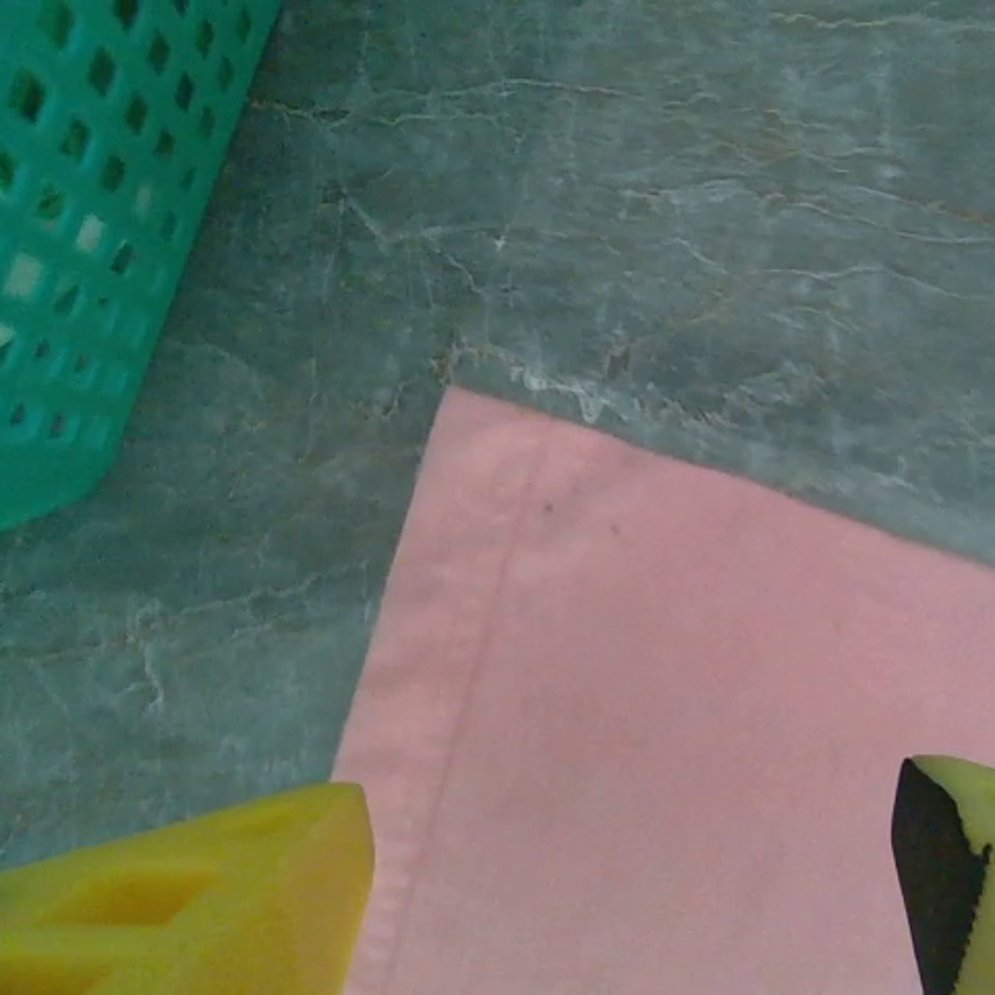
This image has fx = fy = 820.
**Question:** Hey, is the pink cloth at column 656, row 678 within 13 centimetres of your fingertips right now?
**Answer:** yes

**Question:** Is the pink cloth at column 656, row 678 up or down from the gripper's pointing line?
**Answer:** Move the gripper down.

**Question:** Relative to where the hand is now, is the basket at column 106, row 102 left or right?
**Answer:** That's left.

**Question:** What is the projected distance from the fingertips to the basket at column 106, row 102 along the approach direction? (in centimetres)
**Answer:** The basket at column 106, row 102 is 6.5 centimetres ahead.

